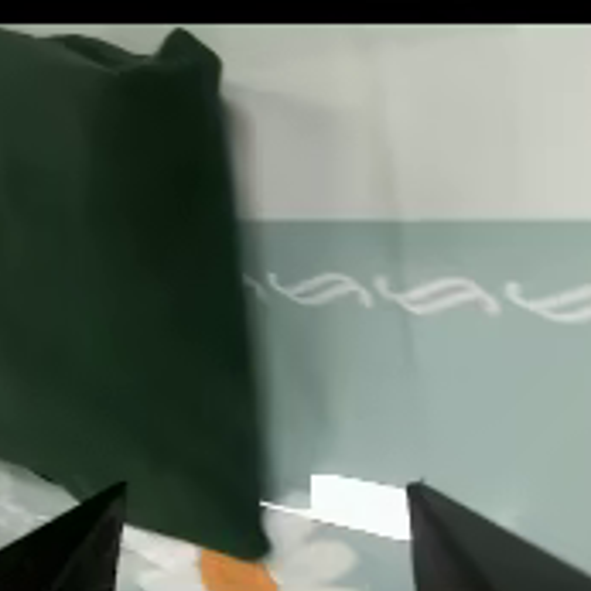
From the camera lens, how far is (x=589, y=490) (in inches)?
7.84

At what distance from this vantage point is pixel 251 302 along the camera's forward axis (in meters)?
0.248

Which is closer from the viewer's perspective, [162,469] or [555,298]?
[555,298]

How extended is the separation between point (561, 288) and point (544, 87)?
4.6 centimetres

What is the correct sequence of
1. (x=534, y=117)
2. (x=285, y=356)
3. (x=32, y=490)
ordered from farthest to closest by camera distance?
1. (x=32, y=490)
2. (x=285, y=356)
3. (x=534, y=117)

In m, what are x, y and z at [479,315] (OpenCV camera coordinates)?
(0.048, 0.005, 0.205)

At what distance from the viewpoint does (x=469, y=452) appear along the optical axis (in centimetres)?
21.9

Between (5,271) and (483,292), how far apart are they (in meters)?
0.189

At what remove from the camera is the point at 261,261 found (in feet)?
0.787

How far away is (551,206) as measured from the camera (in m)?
0.184

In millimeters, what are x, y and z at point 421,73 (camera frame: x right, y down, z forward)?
(30, -52, 192)

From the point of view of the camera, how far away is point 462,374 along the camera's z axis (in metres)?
0.213

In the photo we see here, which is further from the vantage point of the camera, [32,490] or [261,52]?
[32,490]

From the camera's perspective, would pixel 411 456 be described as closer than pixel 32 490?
Yes

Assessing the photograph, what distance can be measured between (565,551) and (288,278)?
108 mm

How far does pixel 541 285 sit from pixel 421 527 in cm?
6.5

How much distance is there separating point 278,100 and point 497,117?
0.062m

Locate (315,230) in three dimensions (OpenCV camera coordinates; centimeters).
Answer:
(0.6, -1.8, 22.5)

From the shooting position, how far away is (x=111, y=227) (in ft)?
0.831

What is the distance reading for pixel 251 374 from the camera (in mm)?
257

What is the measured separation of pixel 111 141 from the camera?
24.0cm

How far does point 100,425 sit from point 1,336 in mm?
57

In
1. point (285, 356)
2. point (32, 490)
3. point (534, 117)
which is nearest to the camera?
point (534, 117)
